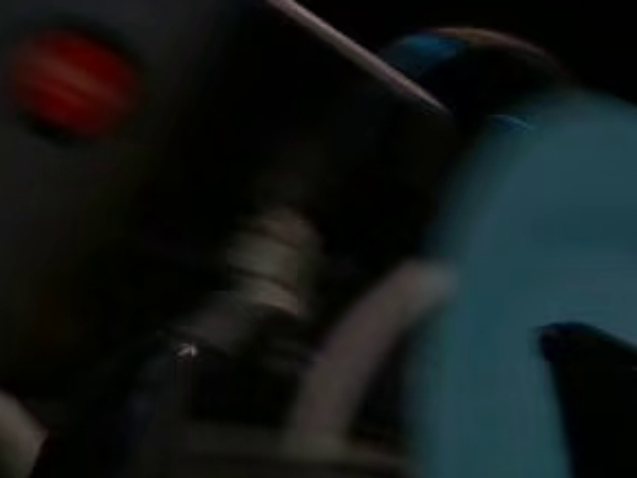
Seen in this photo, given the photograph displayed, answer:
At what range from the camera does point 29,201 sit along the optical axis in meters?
0.334

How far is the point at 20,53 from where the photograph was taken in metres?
0.306

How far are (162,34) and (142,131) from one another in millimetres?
41

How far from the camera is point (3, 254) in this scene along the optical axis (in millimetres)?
342

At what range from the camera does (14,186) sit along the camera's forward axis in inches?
12.89

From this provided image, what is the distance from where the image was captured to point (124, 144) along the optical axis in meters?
0.346

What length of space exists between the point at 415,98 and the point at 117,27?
14.5 cm

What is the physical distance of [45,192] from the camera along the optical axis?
13.20 inches

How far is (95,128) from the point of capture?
1.082 feet

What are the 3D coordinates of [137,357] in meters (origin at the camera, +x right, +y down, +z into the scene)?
(-0.021, 0.014, 0.102)

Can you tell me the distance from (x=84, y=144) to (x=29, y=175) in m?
0.023

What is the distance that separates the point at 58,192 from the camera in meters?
0.339

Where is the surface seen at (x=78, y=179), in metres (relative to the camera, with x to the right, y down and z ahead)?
(-0.092, -0.023, 0.340)

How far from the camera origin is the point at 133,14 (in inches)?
12.60

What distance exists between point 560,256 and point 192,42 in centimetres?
18.2

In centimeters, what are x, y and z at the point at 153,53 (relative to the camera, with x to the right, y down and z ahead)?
(-6.3, -7.0, 33.4)

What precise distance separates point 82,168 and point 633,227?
0.200 meters

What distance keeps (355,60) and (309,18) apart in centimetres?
2.8
